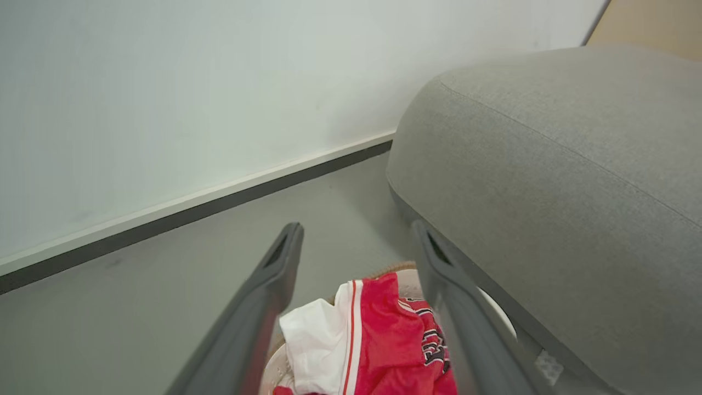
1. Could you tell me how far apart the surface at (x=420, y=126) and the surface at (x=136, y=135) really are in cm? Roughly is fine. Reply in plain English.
Approximately 47 centimetres.
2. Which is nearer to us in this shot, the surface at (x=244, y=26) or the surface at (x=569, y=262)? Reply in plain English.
Closer: the surface at (x=569, y=262)
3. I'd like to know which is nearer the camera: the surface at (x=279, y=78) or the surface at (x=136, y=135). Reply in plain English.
The surface at (x=136, y=135).
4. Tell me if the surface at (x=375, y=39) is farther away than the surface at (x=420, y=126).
Yes.
